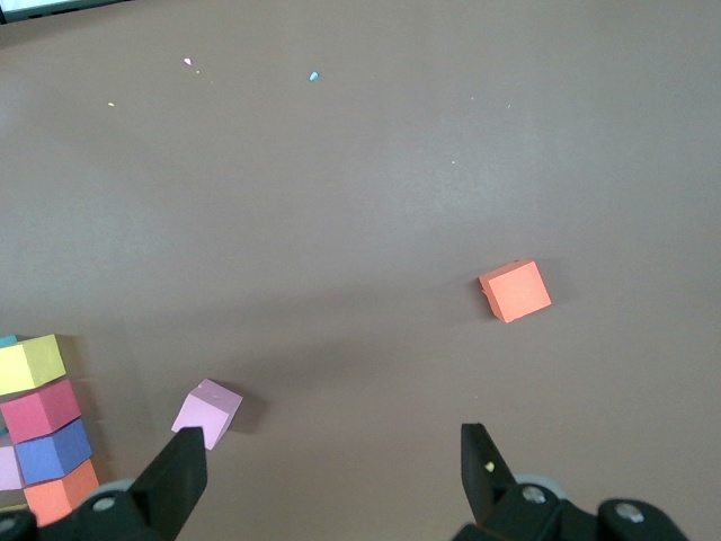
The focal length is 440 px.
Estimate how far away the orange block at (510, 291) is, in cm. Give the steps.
True size ≈ 6.8 cm
Edge pixels: (489, 301), (541, 279)
Size in the image = √((541 - 489)² + (301 - 279)²) = 56 px
Depth = focal length × true size / size in the image = 440 × 6.8 / 56 = 53.4 cm
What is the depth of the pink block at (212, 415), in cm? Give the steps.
True size ≈ 6.5 cm
Edge pixels: (185, 402), (228, 424)
Size in the image = √((228 - 185)² + (424 - 402)²) = 48 px
Depth = focal length × true size / size in the image = 440 × 6.5 / 48 = 59.6 cm
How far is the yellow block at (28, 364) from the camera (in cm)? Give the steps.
True size ≈ 6.5 cm
Edge pixels: (23, 342), (34, 388)
Size in the image = √((34 - 23)² + (388 - 342)²) = 47 px
Depth = focal length × true size / size in the image = 440 × 6.5 / 47 = 60.9 cm
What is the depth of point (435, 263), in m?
0.601
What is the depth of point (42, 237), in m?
0.633
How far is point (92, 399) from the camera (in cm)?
65.4
